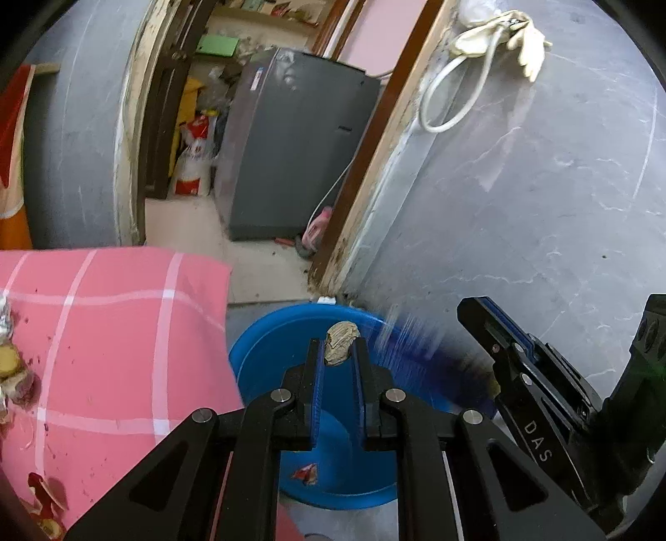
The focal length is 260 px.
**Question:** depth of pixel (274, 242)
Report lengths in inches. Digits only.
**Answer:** 46.4

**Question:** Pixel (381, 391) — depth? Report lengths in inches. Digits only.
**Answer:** 3.2

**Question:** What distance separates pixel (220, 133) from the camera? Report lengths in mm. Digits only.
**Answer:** 1160

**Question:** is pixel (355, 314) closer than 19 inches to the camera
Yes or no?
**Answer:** Yes.

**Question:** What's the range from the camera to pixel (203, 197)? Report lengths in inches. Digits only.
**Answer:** 50.2

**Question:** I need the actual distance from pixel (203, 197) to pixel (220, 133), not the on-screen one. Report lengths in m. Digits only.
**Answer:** 0.385

